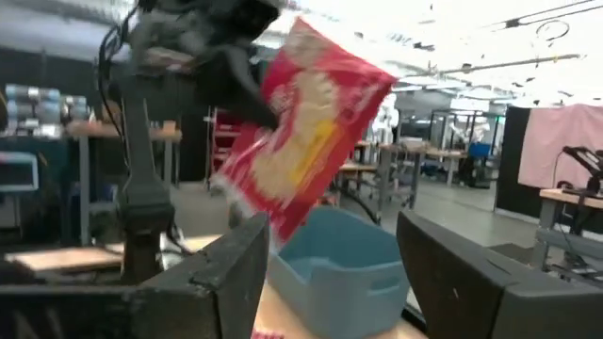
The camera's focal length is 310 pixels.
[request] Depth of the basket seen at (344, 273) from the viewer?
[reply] 37.0 centimeters
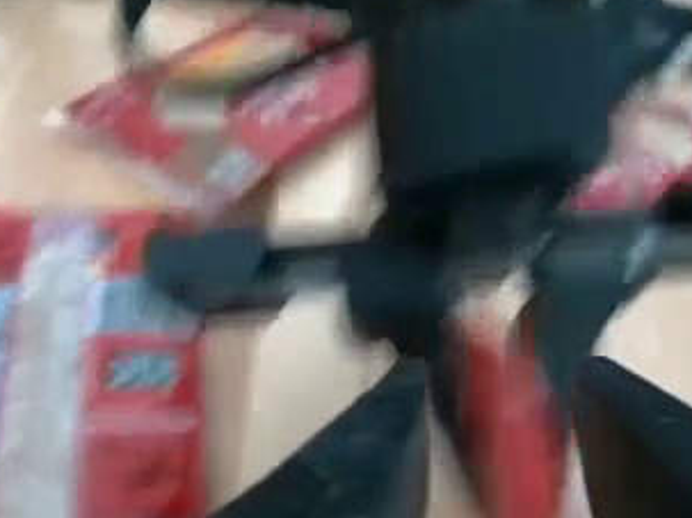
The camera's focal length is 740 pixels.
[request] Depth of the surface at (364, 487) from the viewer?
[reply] 6.7 centimeters
